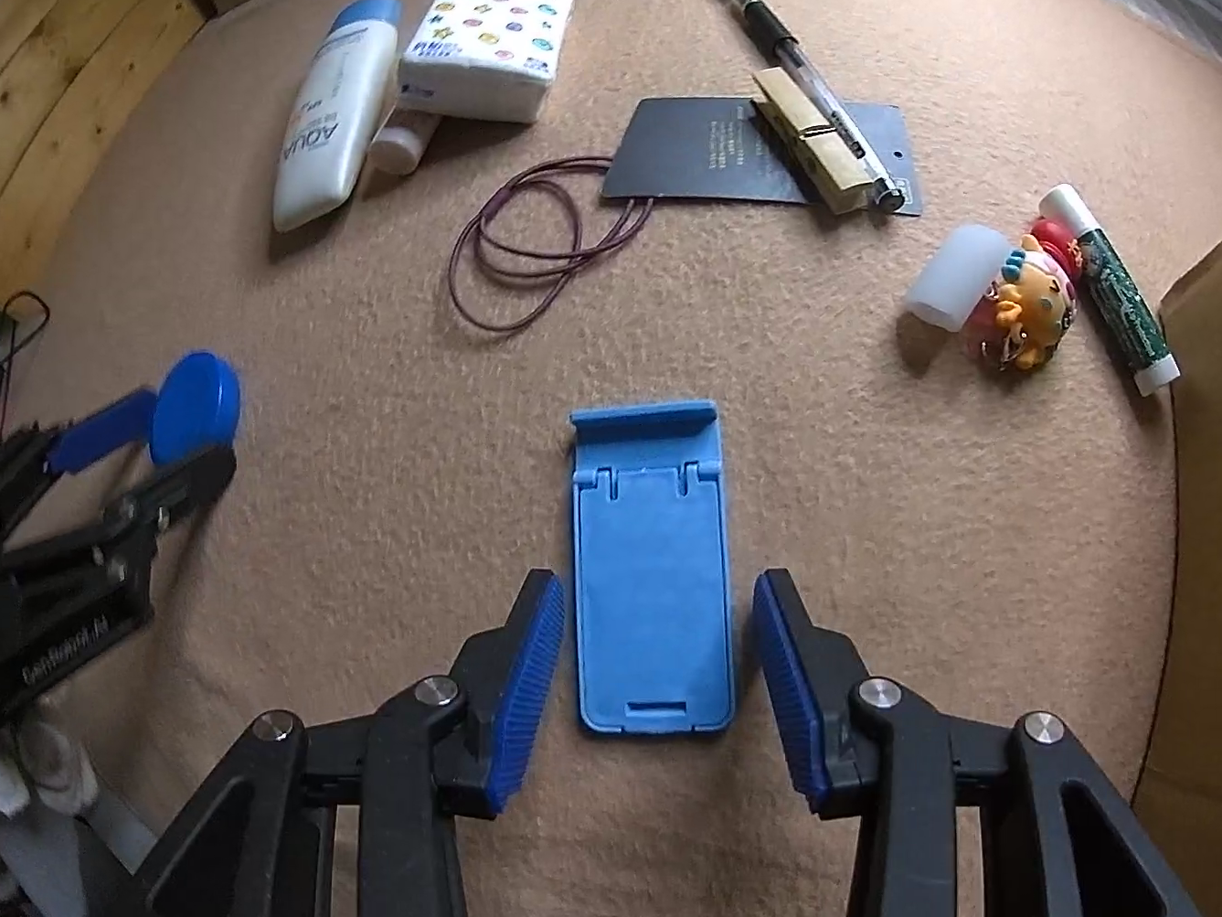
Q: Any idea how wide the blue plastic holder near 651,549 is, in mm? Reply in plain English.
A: The blue plastic holder near 651,549 is roughly 36 mm across.
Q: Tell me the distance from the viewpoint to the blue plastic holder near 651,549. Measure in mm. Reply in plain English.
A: The blue plastic holder near 651,549 is at a depth of 130 mm.
